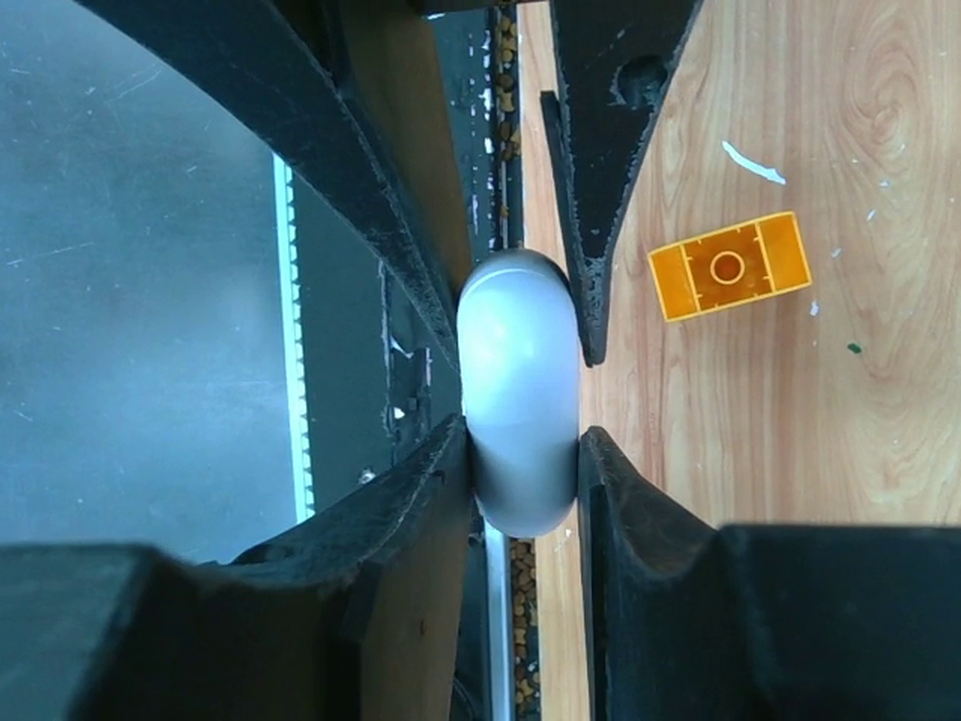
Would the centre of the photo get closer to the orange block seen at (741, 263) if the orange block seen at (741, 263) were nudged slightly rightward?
No.
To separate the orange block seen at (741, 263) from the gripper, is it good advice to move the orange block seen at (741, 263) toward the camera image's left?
No.
